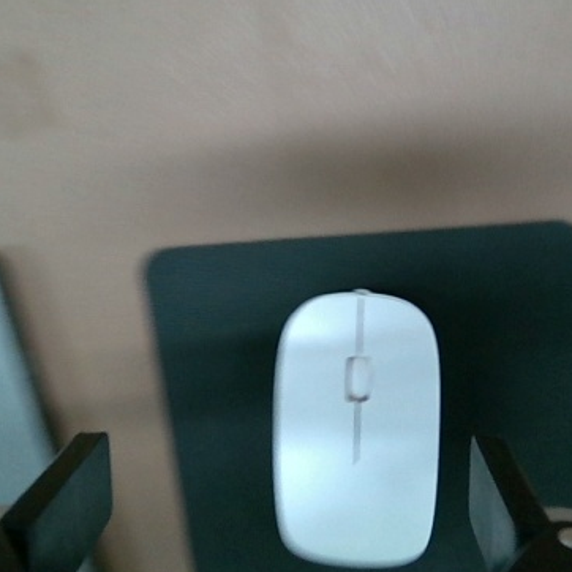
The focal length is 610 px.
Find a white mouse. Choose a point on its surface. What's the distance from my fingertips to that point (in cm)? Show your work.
Where the fingertips would meet: at (292, 450), depth: about 16.4 cm
White mouse: at (359, 378), depth: about 21.5 cm
Ahead = object depth - fingertip depth = 21.5 - 16.4 = 5.1 cm
Right of the fingertips: about 2.0 cm
Down from the fingertips: about -0.6 cm
Total distance = sqrt(ahead^2 + right^2 + down^2) = sqrt(5.1^2 + 2.0^2 + (-0.6)^2) = 5.5 cm
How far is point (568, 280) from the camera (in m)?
0.219
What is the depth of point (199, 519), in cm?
25.2
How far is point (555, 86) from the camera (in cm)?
20.5
